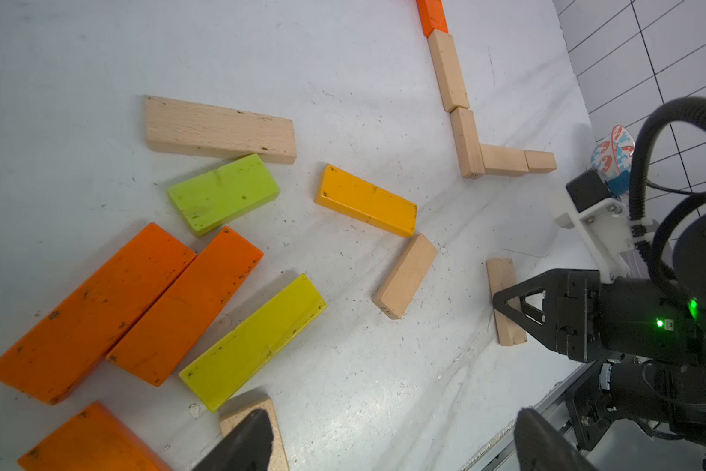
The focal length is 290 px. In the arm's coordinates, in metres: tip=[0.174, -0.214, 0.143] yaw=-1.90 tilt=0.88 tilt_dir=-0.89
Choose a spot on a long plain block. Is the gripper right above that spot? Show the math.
Long plain block: at (187, 127)
Going straight down, the gripper lands at: (285, 377)
Gap right in the picture ≈ -0.076 m
Gap up in the picture ≈ 0.146 m
Picture right, in the arm's axes = (cos(yaw), sin(yaw)) = (cos(-1.90), sin(-1.90)) = (-0.323, -0.946)
Picture up, in the arm's axes = (-sin(yaw), cos(yaw)) = (0.946, -0.323)
Move = gap right × picture right + gap up × picture up = -0.076 × (-0.323, -0.946) + 0.146 × (0.946, -0.323) = (0.163, 0.025) m
Target = tip + move = (0.174, -0.214) + (0.163, 0.025) = (0.337, -0.189) m
Distance to move = √(0.163² + 0.025²) = 0.165 m
Lined up (within 0.02 m)? 0.165 ≥ 0.02, so no
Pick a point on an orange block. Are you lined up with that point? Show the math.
Orange block: at (50, 359)
Going straight down, the gripper lands at: (285, 377)
Gap right in the picture ≈ -0.112 m
Gap up in the picture ≈ 0.016 m
Picture right, in the arm's axes = (cos(yaw), sin(yaw)) = (cos(-1.90), sin(-1.90)) = (-0.323, -0.946)
Picture up, in the arm's axes = (-sin(yaw), cos(yaw)) = (0.946, -0.323)
Move = gap right × picture right + gap up × picture up = -0.112 × (-0.323, -0.946) + 0.016 × (0.946, -0.323) = (0.051, 0.101) m
Target = tip + move = (0.174, -0.214) + (0.051, 0.101) = (0.225, -0.113) m
Distance to move = √(0.051² + 0.101²) = 0.113 m
Lined up (within 0.02 m)? 0.113 ≥ 0.02, so no
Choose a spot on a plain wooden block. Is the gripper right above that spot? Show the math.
Plain wooden block: at (401, 284)
Going straight down, the gripper lands at: (285, 377)
Gap right in the picture ≈ 0.088 m
Gap up in the picture ≈ 0.065 m
Picture right, in the arm's axes = (cos(yaw), sin(yaw)) = (cos(-1.90), sin(-1.90)) = (-0.323, -0.946)
Picture up, in the arm's axes = (-sin(yaw), cos(yaw)) = (0.946, -0.323)
Move = gap right × picture right + gap up × picture up = 0.088 × (-0.323, -0.946) + 0.065 × (0.946, -0.323) = (0.033, -0.104) m
Target = tip + move = (0.174, -0.214) + (0.033, -0.104) = (0.207, -0.318) m
Distance to move = √(0.033² + (-0.104)²) = 0.109 m
Lined up (within 0.02 m)? 0.109 ≥ 0.02, so no
